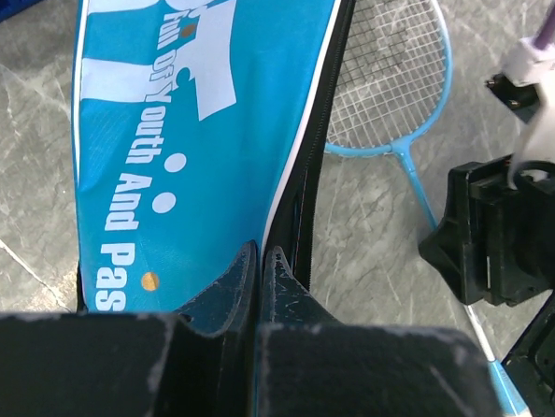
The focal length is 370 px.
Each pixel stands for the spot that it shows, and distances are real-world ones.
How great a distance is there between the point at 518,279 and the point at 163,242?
0.22 metres

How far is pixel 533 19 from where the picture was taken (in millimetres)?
394

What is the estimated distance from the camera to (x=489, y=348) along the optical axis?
34.5cm

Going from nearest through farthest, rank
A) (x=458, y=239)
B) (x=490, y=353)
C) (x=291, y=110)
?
(x=291, y=110) → (x=458, y=239) → (x=490, y=353)

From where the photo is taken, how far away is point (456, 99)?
357 mm

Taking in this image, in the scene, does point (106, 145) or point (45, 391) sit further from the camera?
point (106, 145)

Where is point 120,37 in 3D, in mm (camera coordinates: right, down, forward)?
(-104, -114, 243)

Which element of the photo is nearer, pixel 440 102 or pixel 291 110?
pixel 291 110

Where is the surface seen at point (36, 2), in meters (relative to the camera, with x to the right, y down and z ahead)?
(-0.172, -0.148, 0.260)

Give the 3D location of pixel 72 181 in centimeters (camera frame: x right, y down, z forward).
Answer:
(-14.6, -1.9, 26.0)

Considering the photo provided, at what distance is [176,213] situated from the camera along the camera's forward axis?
0.601ft

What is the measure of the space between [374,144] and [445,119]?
84mm

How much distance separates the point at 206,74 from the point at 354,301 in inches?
8.48

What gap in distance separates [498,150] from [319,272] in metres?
0.23

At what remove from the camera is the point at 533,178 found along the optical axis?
0.694 feet

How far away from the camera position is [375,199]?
324 millimetres

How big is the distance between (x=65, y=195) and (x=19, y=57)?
0.338ft

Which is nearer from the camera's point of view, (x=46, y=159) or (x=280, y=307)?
(x=280, y=307)

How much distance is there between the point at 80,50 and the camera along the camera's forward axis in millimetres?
249

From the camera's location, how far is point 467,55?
14.37 inches

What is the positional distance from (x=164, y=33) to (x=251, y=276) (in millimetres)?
194

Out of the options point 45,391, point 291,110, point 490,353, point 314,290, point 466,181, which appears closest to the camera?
point 45,391

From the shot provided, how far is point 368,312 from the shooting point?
0.31 metres
